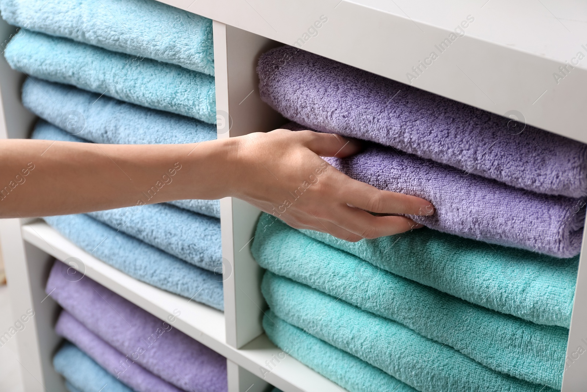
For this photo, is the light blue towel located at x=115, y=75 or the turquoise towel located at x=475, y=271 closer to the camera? turquoise towel
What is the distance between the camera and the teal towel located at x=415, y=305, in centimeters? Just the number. 73.0
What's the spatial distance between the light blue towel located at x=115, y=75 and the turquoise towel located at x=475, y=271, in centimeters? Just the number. 42.1
